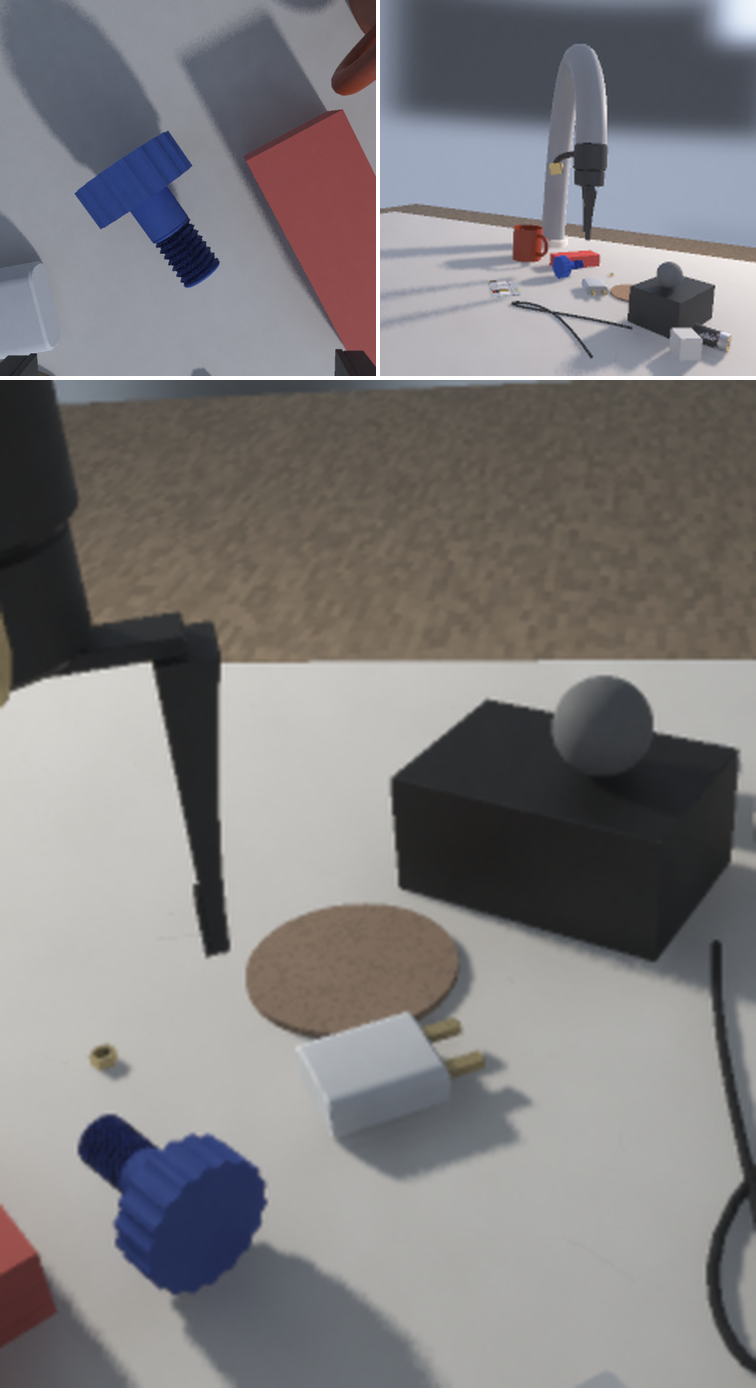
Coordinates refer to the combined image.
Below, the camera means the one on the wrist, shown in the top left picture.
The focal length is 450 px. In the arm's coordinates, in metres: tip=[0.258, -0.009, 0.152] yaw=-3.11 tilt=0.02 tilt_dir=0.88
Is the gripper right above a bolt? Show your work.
Bolt: pixel (157, 211)
Going straight down, the gripper lands at: (201, 271)
Offset right in the image ~ -0.016 m
Offset up in the image ~ 0.039 m
Image right, in the arm's axes = (cos(yaw), sin(yaw)) = (cos(-3.11), sin(-3.11)) = (-1.000, -0.032)
Image up, in the arm's axes = (-sin(yaw), cos(yaw)) = (0.032, -1.000)
Move = offset right * image right + offset up * image up = -0.016 * (-1.000, -0.032) + 0.039 * (0.032, -1.000) = (0.017, -0.038) m
New position = tip + move = (0.258, -0.009) + (0.017, -0.038) = (0.275, -0.047) m
Distance to move = sqrt(0.017**2 + (-0.038)**2) = 0.042 m
Lined up (within 0.02 m)? 0.042 >= 0.02, so no
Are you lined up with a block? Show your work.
Block: pixel (349, 241)
Going straight down, the gripper lands at: (201, 271)
Offset right in the image ~ 0.066 m
Offset up in the image ~ 0.024 m
Image right, in the arm's axes = (cos(yaw), sin(yaw)) = (cos(-3.11), sin(-3.11)) = (-1.000, -0.032)
Image up, in the arm's axes = (-sin(yaw), cos(yaw)) = (0.032, -1.000)
Move = offset right * image right + offset up * image up = 0.066 * (-1.000, -0.032) + 0.024 * (0.032, -1.000) = (-0.065, -0.026) m
New position = tip + move = (0.258, -0.009) + (-0.065, -0.026) = (0.193, -0.035) m
Distance to move = sqrt((-0.065)**2 + (-0.026)**2) = 0.070 m
Lined up (within 0.02 m)? 0.070 >= 0.02, so no
